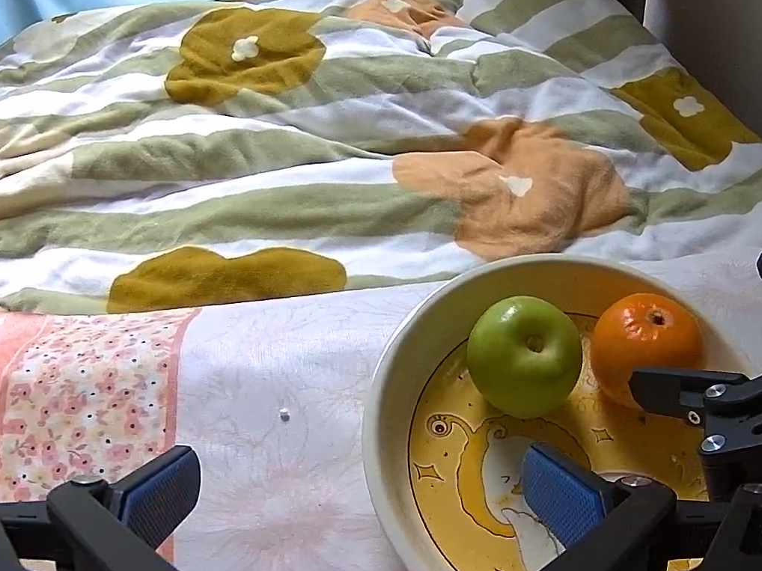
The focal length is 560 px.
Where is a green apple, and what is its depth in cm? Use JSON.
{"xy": [525, 348], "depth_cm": 22.4}
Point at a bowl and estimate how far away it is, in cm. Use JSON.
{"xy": [442, 453], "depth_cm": 24.4}
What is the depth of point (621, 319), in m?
0.241
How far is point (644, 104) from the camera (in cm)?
74.0
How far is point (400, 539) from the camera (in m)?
0.193
